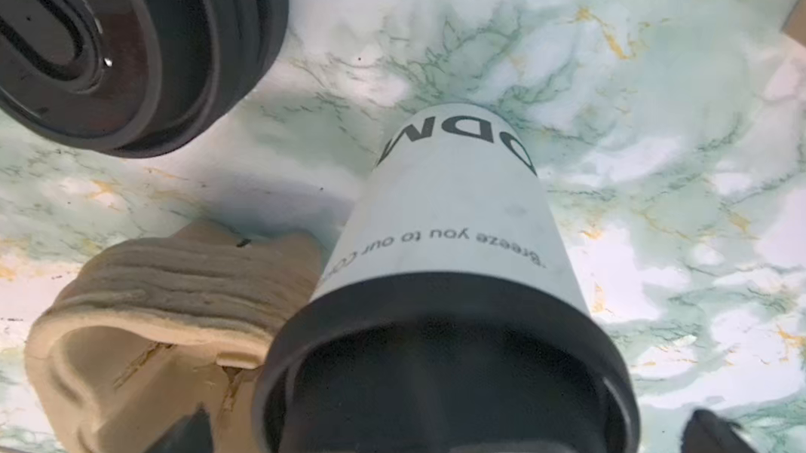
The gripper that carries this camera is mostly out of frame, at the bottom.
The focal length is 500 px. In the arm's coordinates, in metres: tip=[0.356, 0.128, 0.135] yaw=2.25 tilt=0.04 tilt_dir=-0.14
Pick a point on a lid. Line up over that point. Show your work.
Lid: at (450, 434)
Spot straight below the gripper: (437, 440)
Gap right in the image ≈ 0.002 m
Gap up in the image ≈ 0.012 m
Image right, in the arm's axes = (cos(yaw), sin(yaw)) = (cos(2.25), sin(2.25)) = (-0.628, 0.778)
Image up, in the arm's axes = (-sin(yaw), cos(yaw)) = (-0.778, -0.628)
Move = gap right × image right + gap up × image up = 0.002 × (-0.628, 0.778) + 0.012 × (-0.778, -0.628) = (-0.011, -0.006) m
Goal = tip + move = (0.356, 0.128) + (-0.011, -0.006) = (0.345, 0.122) m
Distance to move = √((-0.011)² + (-0.006)²) = 0.013 m
Lined up before moving (within 0.02 m)? 0.013 < 0.02, so yes
